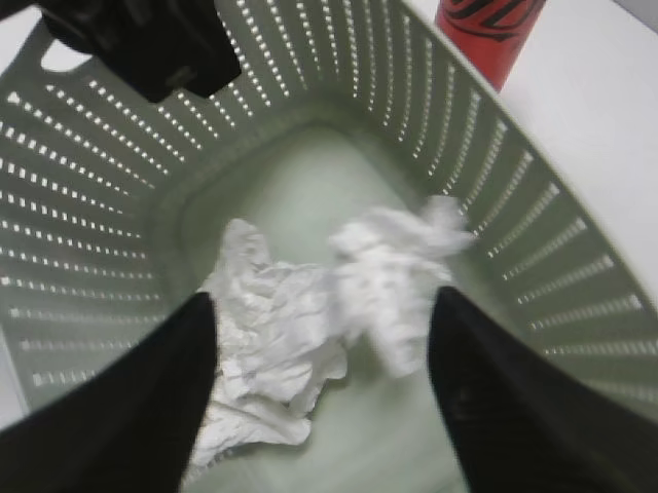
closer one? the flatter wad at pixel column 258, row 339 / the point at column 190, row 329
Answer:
the point at column 190, row 329
